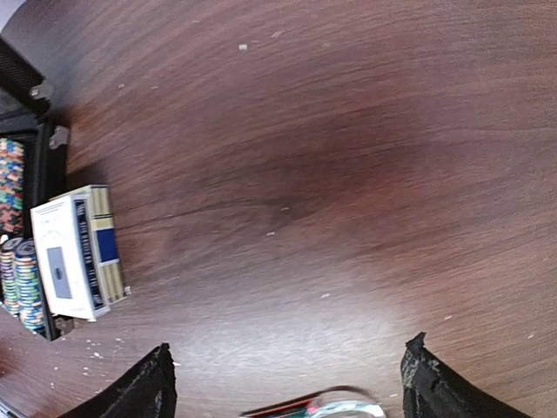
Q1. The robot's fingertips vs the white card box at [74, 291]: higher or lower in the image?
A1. Lower.

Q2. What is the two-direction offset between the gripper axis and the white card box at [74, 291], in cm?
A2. Left: 15.2 cm, then down: 3.7 cm.

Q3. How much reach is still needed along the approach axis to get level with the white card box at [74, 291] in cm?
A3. 6.9 cm.

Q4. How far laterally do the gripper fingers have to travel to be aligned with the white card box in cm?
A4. Left: 15.2 cm.

